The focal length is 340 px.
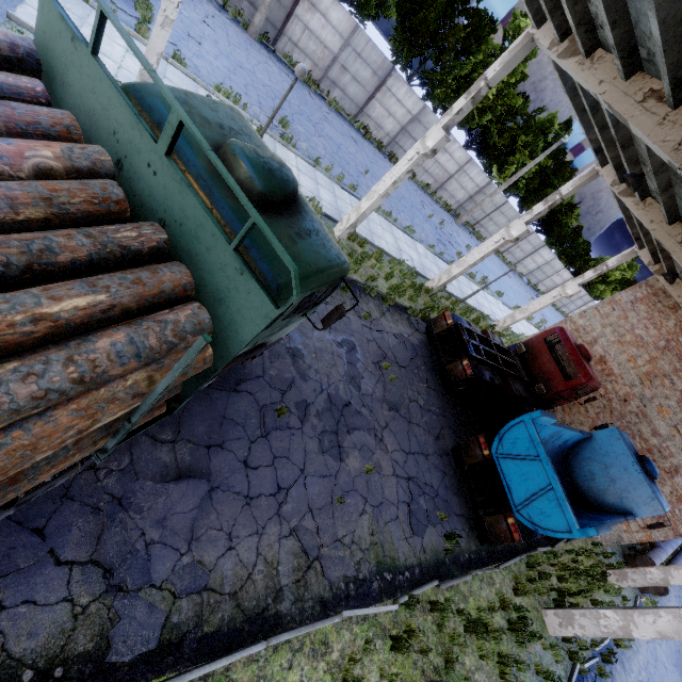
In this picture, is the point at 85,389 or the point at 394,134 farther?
the point at 394,134

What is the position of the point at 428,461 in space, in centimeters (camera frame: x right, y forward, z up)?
(259, 1005, -357)

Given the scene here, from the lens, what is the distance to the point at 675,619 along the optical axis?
27.2 feet

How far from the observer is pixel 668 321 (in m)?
15.7

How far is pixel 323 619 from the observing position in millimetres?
5855

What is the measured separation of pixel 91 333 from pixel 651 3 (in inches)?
304

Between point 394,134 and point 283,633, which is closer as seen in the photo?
point 283,633

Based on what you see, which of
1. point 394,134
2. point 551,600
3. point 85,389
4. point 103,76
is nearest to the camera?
point 85,389

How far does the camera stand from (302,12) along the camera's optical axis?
17391 mm

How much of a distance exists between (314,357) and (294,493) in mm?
3430

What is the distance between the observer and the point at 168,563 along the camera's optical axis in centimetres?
480

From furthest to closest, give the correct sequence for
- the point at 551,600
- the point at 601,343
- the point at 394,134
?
1. the point at 394,134
2. the point at 601,343
3. the point at 551,600

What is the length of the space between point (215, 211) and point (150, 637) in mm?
5243

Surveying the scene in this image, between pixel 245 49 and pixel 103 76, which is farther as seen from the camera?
pixel 245 49

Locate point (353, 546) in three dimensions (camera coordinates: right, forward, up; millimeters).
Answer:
(250, 6949, -4180)

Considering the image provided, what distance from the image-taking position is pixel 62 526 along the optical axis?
4.26m

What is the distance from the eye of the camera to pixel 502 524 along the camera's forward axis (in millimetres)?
9047

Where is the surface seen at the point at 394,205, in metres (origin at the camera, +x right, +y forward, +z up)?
(3.12, 19.78, 7.88)

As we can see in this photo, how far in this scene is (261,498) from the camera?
6148 millimetres

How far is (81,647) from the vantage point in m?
3.90

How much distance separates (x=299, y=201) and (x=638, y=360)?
61.7ft

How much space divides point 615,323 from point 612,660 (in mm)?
13718

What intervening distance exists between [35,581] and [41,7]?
18.8 feet
